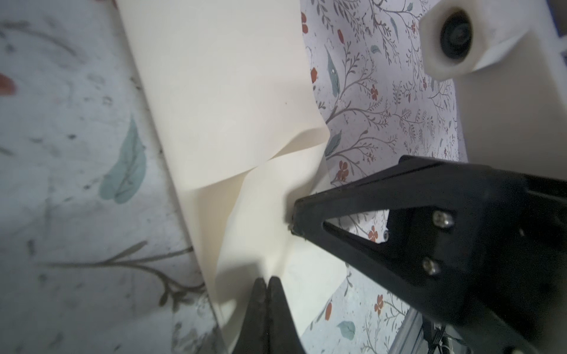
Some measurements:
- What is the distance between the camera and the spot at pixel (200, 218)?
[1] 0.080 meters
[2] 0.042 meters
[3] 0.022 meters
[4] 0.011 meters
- [1] 0.080 meters
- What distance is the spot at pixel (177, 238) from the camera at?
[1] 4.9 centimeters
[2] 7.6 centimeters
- [2] 7.6 centimeters
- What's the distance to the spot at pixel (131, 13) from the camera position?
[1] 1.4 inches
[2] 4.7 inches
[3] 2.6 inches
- [3] 2.6 inches
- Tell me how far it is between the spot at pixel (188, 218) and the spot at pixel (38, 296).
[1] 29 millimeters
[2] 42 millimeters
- [2] 42 millimeters
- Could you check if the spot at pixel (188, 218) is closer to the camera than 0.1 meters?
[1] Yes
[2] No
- [1] Yes
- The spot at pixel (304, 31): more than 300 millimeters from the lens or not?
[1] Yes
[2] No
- [2] No
